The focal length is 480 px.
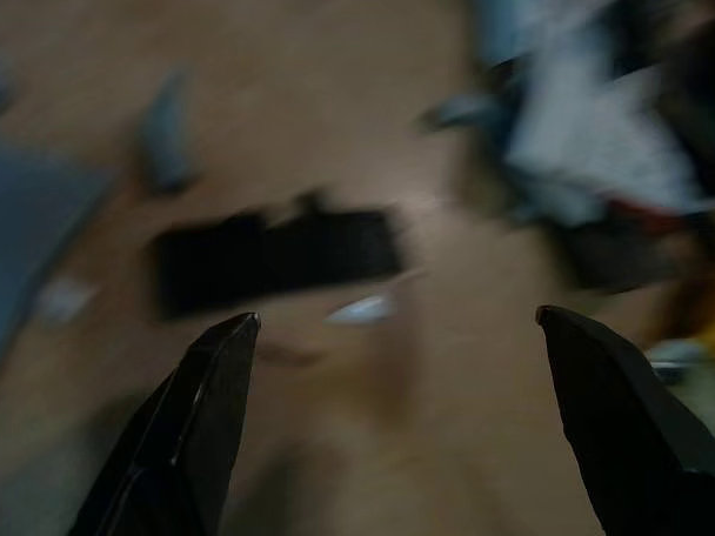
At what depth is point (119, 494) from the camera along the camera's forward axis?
0.207 ft

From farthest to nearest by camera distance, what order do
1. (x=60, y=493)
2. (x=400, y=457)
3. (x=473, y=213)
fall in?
(x=473, y=213), (x=400, y=457), (x=60, y=493)

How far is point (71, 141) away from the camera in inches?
6.73

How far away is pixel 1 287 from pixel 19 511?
63 millimetres

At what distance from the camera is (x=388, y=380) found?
0.620 feet

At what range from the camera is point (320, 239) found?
7.94 inches

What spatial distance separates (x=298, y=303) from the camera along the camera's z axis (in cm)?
18.4

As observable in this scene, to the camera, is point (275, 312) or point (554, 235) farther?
point (554, 235)

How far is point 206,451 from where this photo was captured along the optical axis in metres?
0.076

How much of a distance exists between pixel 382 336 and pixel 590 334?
0.114 meters

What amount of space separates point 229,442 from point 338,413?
0.089m

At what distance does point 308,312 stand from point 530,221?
0.151 meters

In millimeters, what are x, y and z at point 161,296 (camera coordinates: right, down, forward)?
(-67, 10, 164)

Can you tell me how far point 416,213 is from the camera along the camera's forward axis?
0.768 ft

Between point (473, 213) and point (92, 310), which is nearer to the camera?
point (92, 310)

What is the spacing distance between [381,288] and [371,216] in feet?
0.116

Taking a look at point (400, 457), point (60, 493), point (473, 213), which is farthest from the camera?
point (473, 213)

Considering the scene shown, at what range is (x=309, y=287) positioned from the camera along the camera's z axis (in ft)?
0.624

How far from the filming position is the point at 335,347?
0.604 feet

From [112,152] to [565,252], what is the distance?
223 millimetres

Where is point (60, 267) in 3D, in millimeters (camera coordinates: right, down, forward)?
(-95, 0, 152)

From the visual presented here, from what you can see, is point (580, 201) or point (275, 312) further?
point (580, 201)

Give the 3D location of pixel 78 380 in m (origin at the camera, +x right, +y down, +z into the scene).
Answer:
(-0.083, 0.033, 0.142)
